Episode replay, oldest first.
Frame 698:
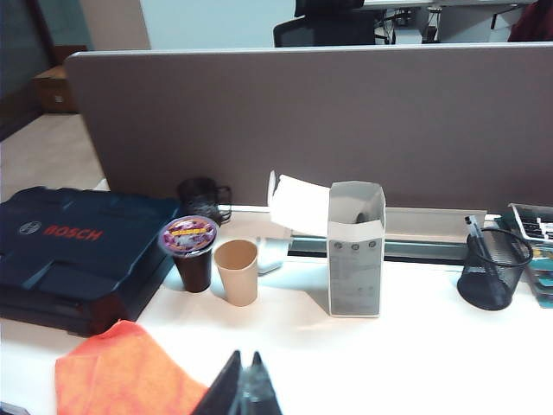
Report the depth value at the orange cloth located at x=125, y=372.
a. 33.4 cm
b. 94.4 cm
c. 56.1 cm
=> c.
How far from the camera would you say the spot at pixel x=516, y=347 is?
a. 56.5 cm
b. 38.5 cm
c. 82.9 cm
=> a.
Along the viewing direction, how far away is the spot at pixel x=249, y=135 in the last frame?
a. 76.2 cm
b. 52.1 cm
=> a.
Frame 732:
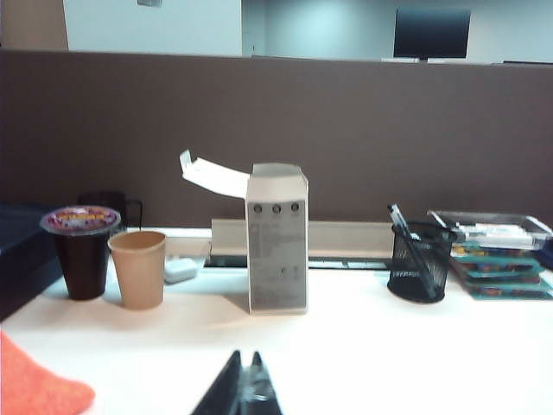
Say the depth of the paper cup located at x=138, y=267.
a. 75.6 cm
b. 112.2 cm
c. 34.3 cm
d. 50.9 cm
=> d.
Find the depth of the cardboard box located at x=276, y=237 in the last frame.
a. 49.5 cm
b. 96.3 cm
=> a.
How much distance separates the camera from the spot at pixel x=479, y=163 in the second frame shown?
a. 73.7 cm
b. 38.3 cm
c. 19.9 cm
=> a.
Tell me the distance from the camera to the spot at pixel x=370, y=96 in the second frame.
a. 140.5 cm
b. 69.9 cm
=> b.
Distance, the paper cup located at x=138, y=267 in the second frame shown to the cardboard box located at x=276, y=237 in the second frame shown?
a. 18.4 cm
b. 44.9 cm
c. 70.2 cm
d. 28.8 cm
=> a.
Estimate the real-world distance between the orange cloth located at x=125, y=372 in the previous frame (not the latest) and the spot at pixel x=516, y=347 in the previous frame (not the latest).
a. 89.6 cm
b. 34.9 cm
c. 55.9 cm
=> c.
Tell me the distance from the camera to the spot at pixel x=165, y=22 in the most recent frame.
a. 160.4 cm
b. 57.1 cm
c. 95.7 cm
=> a.
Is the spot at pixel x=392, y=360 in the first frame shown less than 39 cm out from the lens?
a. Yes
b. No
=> b.
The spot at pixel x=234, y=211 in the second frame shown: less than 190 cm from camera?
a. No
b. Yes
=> b.
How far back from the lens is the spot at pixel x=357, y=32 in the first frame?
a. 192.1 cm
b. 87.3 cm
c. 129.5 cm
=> c.
